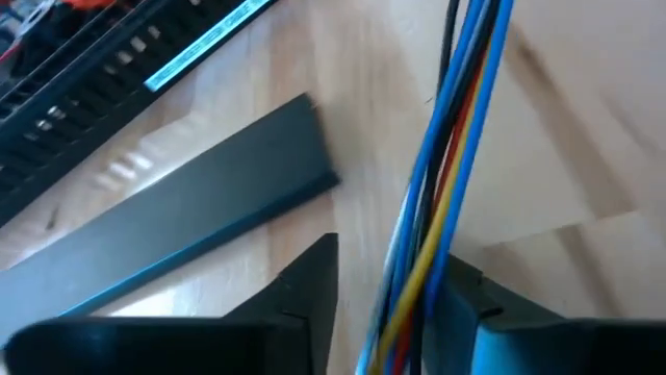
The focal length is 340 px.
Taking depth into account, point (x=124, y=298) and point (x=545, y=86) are 7 inches apart.
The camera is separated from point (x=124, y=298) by 6 inches.
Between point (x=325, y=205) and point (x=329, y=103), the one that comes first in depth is point (x=325, y=205).
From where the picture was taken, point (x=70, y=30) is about 12 inches away.
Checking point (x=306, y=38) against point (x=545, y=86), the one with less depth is point (x=545, y=86).
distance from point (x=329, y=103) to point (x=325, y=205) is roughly 2 inches
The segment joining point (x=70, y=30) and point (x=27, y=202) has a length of 6 inches.
